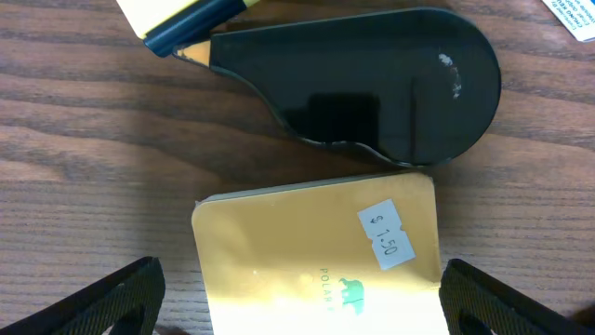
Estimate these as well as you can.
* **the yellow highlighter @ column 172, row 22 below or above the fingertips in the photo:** above
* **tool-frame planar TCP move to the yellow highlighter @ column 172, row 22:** 3.8 centimetres to the left and 7.2 centimetres up
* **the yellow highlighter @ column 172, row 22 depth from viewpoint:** 9.0 centimetres
